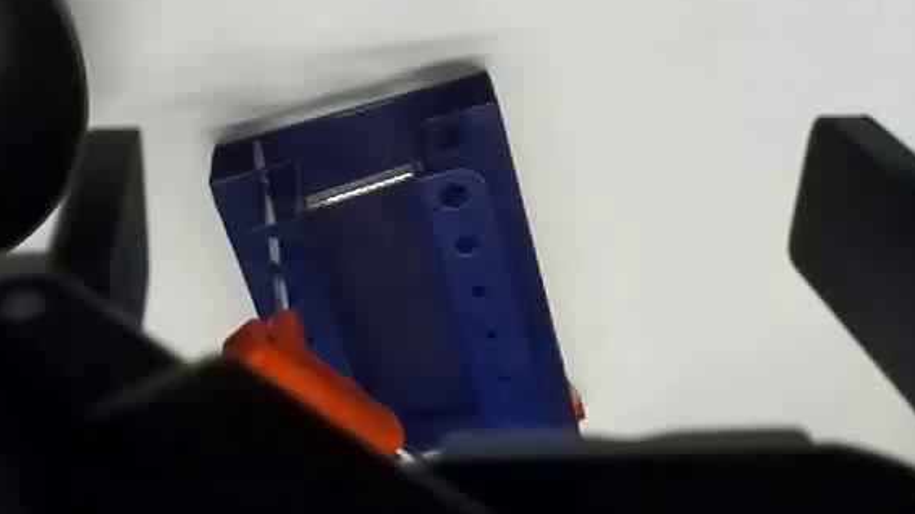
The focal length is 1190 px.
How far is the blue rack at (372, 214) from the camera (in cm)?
51.2
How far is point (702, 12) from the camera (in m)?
0.515
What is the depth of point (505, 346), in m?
0.521
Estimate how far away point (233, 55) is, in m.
0.531
